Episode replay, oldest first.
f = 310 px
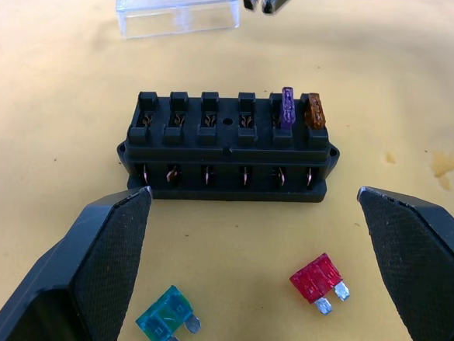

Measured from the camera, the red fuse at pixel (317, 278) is 4.9 inches away.
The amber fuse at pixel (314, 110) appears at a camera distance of 5.5 inches.
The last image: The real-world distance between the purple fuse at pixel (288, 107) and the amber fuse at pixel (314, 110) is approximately 0.5 inches.
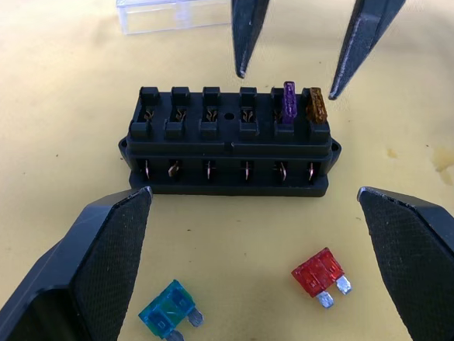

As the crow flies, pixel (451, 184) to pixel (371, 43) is 3.5 inches.
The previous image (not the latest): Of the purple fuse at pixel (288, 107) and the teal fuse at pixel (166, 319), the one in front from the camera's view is the teal fuse.
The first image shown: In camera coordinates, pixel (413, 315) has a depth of 2.9 inches.
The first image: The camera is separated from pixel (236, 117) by 6.0 inches.
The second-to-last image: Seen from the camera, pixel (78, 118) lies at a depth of 7.5 inches.
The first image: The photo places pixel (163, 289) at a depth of 5.0 inches.
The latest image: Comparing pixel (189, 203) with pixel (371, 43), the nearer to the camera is pixel (371, 43).
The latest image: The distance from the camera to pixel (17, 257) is 5.3 inches.
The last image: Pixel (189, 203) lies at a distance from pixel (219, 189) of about 0.7 inches.
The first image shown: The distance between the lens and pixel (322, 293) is 4.8 inches.
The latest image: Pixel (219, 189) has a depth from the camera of 5.9 inches.
